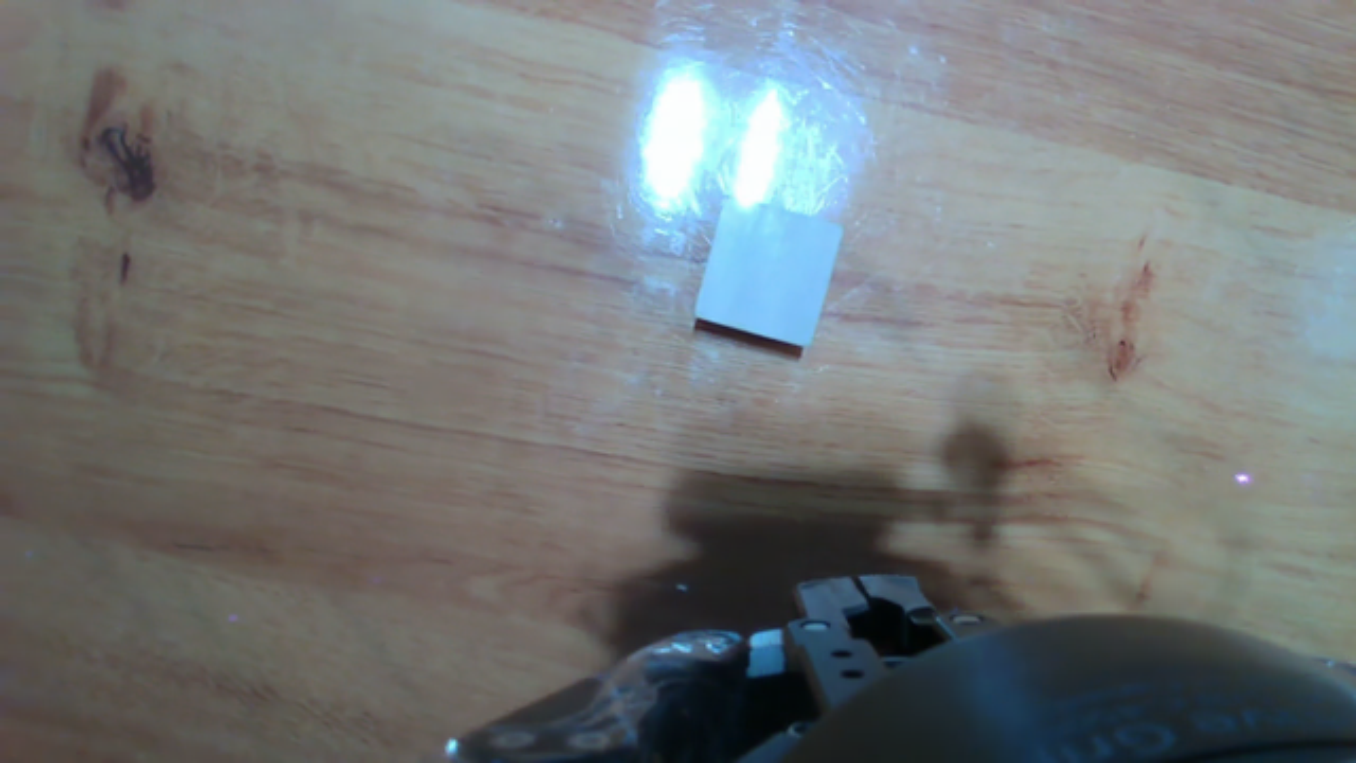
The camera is 426 mm above the work surface.
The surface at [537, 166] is 0 mm above the work surface.
